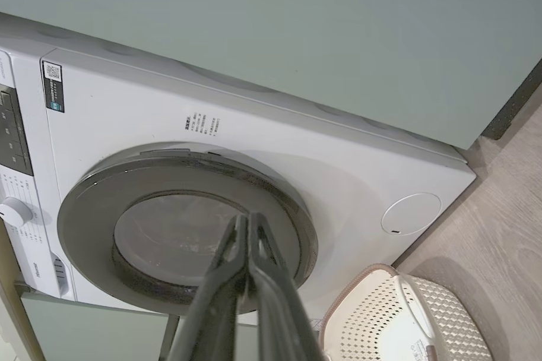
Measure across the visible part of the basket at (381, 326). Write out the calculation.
Real size ≈ 29.5 cm
Edge pixels: (322, 326), (475, 326)
Size in the image = 475 - 322 = 153 px
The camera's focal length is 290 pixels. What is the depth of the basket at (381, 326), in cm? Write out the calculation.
Depth = focal length × real size / size in the image = 290 × 29.5 / 153 = 55.9 cm
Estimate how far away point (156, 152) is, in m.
0.422
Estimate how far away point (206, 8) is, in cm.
32.7
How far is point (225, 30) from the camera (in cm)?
34.1
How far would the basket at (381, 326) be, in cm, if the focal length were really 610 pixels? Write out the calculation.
Depth = focal length × real size / size in the image = 610 × 29.5 / 153 = 117.6 cm
